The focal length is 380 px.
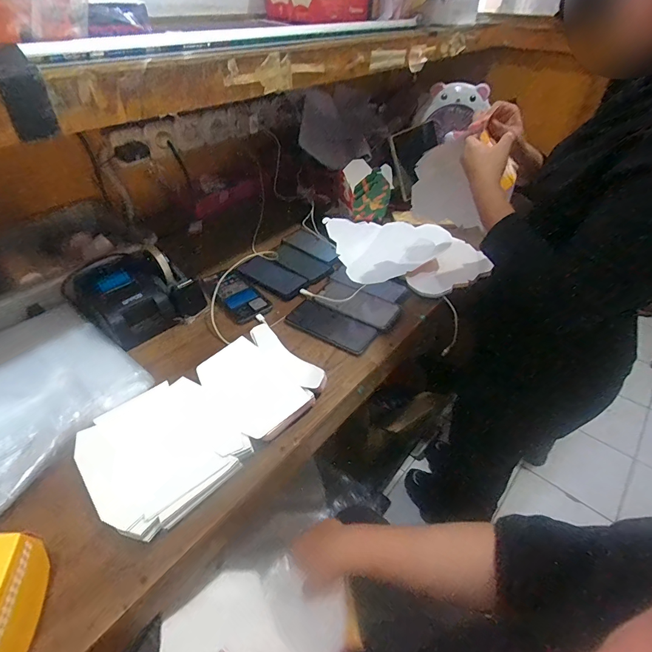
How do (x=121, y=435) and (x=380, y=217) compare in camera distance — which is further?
(x=380, y=217)

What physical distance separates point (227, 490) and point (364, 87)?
3.458ft

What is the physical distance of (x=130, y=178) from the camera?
2.840 ft

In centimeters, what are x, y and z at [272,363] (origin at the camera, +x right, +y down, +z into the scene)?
(-8.5, 6.0, 60.9)

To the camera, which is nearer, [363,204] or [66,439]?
[66,439]

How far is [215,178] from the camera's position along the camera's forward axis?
0.928 m

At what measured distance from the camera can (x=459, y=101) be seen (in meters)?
1.099

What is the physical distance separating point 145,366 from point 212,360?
0.365ft

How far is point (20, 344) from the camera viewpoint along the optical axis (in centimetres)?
64.7

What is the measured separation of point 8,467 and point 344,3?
106.8 cm

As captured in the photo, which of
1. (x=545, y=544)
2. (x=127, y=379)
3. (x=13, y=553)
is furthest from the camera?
(x=127, y=379)

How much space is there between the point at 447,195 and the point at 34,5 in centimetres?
62.1

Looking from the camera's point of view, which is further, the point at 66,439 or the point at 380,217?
the point at 380,217

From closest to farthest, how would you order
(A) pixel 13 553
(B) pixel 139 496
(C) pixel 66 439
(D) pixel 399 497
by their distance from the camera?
(A) pixel 13 553 → (B) pixel 139 496 → (C) pixel 66 439 → (D) pixel 399 497

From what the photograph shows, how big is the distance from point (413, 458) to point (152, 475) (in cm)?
101.5

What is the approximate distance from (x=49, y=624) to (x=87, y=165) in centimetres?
78.2

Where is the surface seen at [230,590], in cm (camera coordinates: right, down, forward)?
(-13.4, 37.3, 53.3)

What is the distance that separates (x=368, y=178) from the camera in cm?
86.0

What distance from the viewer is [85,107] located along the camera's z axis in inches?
18.02

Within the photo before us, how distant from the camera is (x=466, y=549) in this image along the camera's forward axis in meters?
0.414

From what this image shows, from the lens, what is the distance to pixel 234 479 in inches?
19.23

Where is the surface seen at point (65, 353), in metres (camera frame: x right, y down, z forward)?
(-0.424, 0.044, 0.617)

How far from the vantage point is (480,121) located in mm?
601
